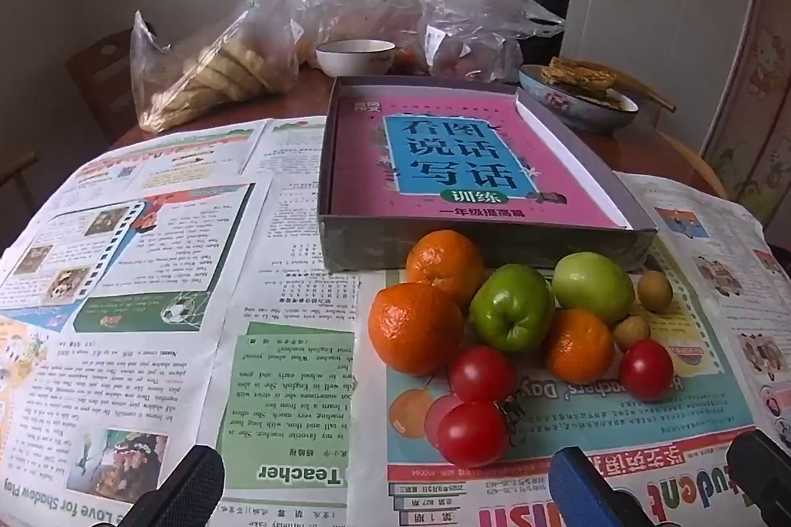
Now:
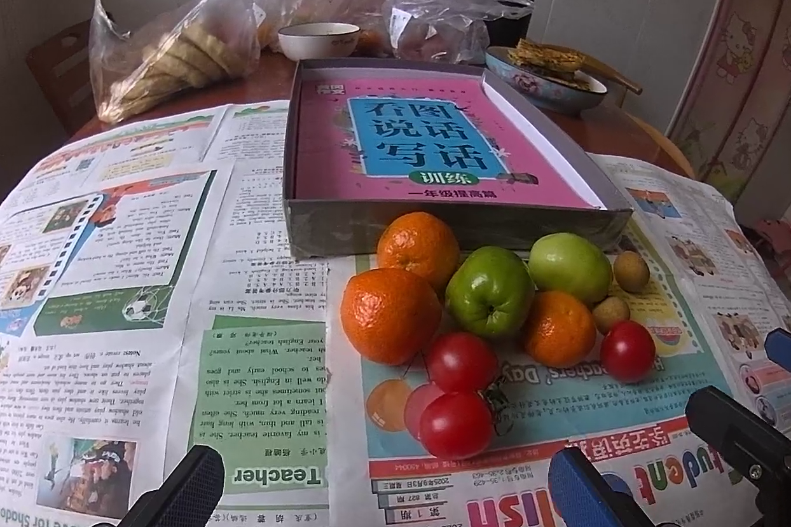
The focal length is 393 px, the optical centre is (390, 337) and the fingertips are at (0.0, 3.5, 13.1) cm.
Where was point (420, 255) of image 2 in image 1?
[446, 272]
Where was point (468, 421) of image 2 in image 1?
[484, 430]
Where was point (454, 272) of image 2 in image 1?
[479, 288]
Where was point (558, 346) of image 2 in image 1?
[576, 362]
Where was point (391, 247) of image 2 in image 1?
[418, 263]
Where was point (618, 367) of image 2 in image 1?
[635, 385]
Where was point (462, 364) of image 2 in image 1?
[482, 376]
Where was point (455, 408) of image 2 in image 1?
[472, 417]
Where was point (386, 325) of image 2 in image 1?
[410, 337]
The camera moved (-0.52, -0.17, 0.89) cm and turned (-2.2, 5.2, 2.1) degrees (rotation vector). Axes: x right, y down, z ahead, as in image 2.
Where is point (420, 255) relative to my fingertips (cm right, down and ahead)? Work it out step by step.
Match in image 1: (446, 272)
Lens distortion: small
With the camera's turn undone = (446, 272) rotated by (2.2, -5.2, -2.1) degrees = (408, 256)
Disparity in x = 408 − 420 = -12 px
Pixels from centre = 408 − 390 = 18 px
Depth = (focal length × move right − pixels from centre × move ahead) ÷ disparity = (393 × (-0.52) − 18 × 0.89) ÷ (-12) = (-204.36 − 16.02) ÷ (-12) = -220.38 ÷ (-12) = 18.4 cm
Right of the camera = (x − centre x) × depth ÷ focal length = (420 − 390) × 18.4 ÷ 393 = 1.4 cm
Down from the camera = (y − centre y) × depth ÷ focal length = (255 − 337) × 18.4 ÷ 393 = -3.8 cm
Offset = (right, down, depth) − fingertips = (1.4, -3.8, 18.4) − (0.0, 3.5, 13.1) = (1.4, -7.3, 5.3) cm
Between the fingers? no
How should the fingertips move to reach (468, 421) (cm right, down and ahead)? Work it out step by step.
Match in image 1: (484, 430)
Lens distortion: too large to triangulate
Depth ≈ 14.0 cm
Right of the camera ≈ 2.9 cm
Down from the camera ≈ 3.1 cm
Offset = (right, down, depth) − fingertips = (2.9, 3.1, 14.0) − (0.0, 3.5, 13.1) = (2.9, -0.4, 0.9) cm
Between the fingers? maybe
